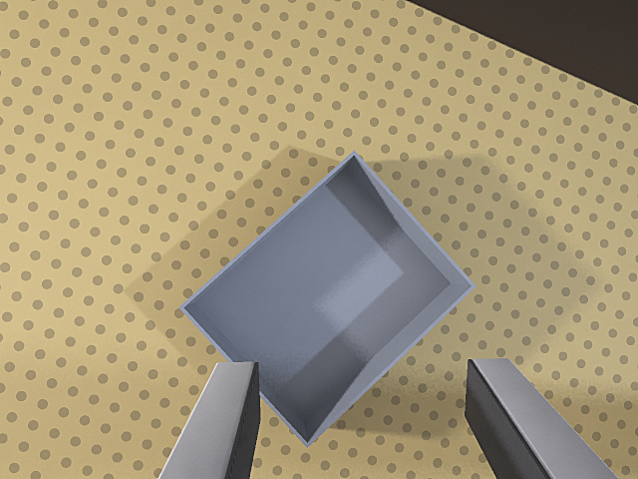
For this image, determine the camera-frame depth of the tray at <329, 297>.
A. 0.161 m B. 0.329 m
B

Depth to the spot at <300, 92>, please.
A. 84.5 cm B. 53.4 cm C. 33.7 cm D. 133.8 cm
C

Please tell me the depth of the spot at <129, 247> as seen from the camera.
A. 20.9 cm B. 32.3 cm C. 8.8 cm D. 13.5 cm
B

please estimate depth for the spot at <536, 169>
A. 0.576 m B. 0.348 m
B

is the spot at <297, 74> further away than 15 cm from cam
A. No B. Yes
B

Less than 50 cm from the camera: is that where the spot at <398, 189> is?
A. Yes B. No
A

